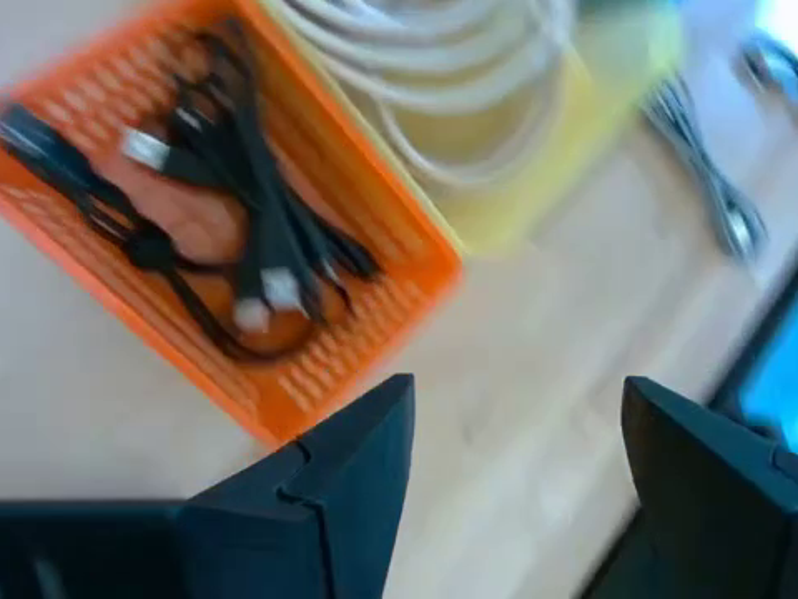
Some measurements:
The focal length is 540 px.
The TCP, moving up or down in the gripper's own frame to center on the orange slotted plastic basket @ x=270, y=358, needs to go 0.049 meters down.
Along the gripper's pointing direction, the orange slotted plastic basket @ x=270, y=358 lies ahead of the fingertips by 0.121 meters.
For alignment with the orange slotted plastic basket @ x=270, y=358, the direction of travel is left.
